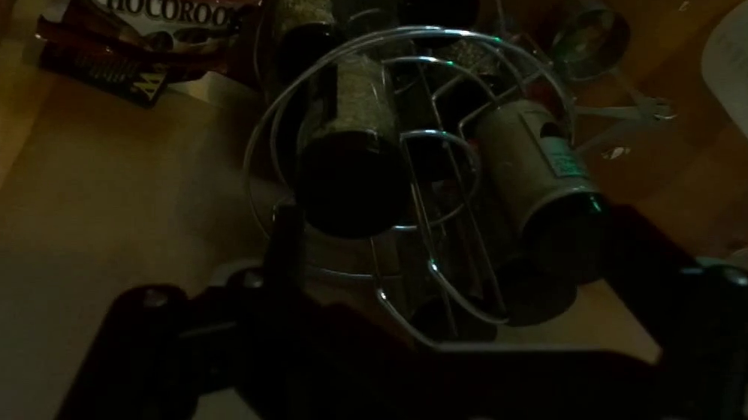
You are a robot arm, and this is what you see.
The real width of the black-lidded jar at x=352, y=186 is roughly 40 millimeters.
In camera coordinates, the black-lidded jar at x=352, y=186 has a depth of 213 millimeters.
